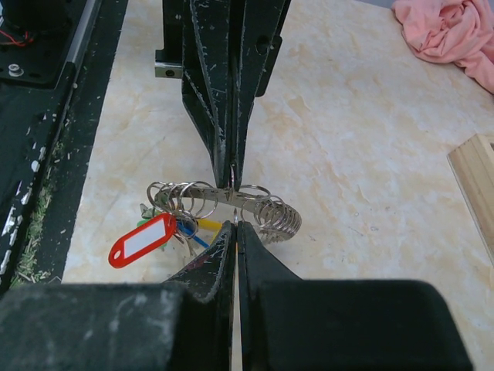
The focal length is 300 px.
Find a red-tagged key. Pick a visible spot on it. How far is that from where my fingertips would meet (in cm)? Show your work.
Where the fingertips would meet: pixel (239, 229), depth ≈ 14.9 cm
Red-tagged key: pixel (153, 233), depth ≈ 18.0 cm
Ahead = object depth - fingertip depth = 18.0 - 14.9 = 3.1 cm
Right of the fingertips ≈ -5.2 cm
Down from the fingertips ≈ 0.7 cm
Total distance = √(ahead² + right² + down²) = √(3.1² + (-5.2)² + 0.7²) = 6.1 cm
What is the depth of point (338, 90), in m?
0.453
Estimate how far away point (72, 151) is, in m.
0.318
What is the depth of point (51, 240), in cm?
27.1
